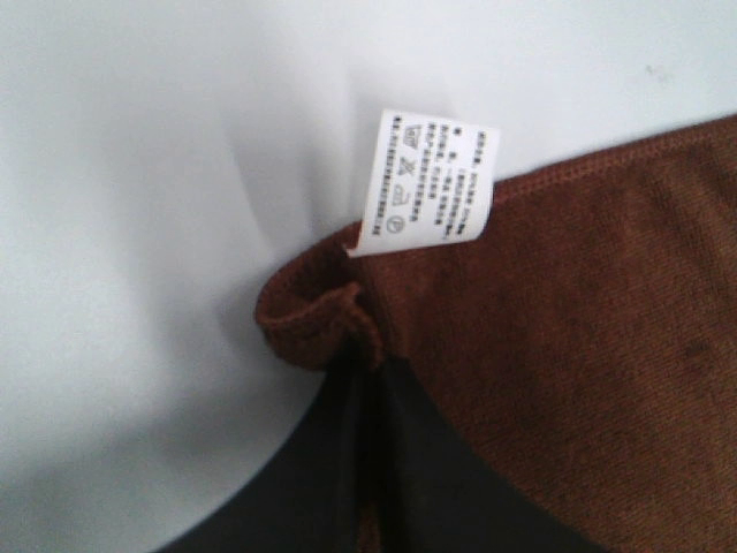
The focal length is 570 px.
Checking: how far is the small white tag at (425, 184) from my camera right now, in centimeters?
Close to 11.5 cm.

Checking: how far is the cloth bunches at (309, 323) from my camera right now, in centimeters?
Close to 11.3 cm.

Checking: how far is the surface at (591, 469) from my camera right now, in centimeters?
Close to 13.0 cm.

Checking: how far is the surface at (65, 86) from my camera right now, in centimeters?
Close to 11.2 cm.

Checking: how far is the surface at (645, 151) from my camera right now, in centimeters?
Close to 14.4 cm.

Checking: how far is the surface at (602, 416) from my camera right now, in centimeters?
Close to 13.2 cm.

